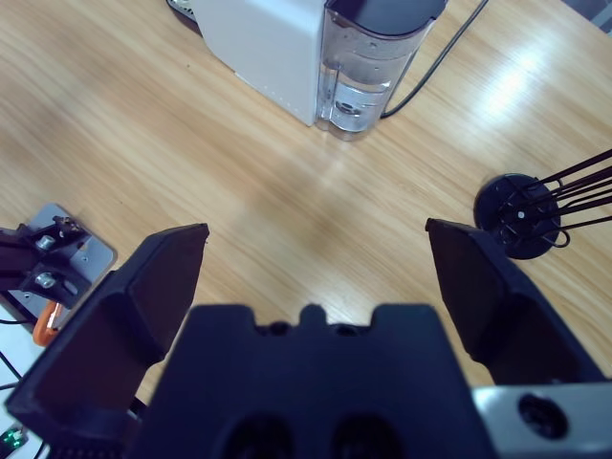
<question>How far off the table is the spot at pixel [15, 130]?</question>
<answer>Its height is 0.0 cm.</answer>
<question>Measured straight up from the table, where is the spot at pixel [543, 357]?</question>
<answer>Its height is 28.1 cm.</answer>
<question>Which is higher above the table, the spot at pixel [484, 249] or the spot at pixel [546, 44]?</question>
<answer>The spot at pixel [484, 249] is higher.</answer>
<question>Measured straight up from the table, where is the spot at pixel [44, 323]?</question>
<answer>Its height is 2.1 cm.</answer>
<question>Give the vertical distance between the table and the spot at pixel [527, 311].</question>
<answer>It's 27.7 cm up.</answer>
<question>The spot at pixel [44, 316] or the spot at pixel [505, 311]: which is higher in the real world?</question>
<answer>It's the spot at pixel [505, 311].</answer>
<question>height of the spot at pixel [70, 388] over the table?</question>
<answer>Its height is 28.3 cm.</answer>
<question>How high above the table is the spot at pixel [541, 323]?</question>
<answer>It's 28.1 cm up.</answer>
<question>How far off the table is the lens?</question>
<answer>The camera is at 34.9 cm.</answer>
